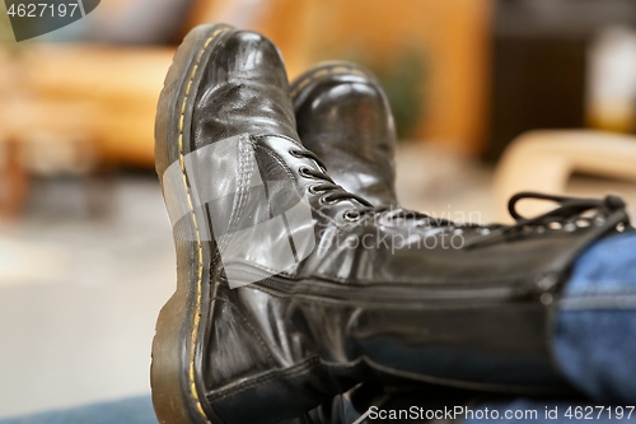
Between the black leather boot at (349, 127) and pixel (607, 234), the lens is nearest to pixel (607, 234).
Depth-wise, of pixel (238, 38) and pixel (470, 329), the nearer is pixel (470, 329).
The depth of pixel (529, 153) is one hundred centimetres.
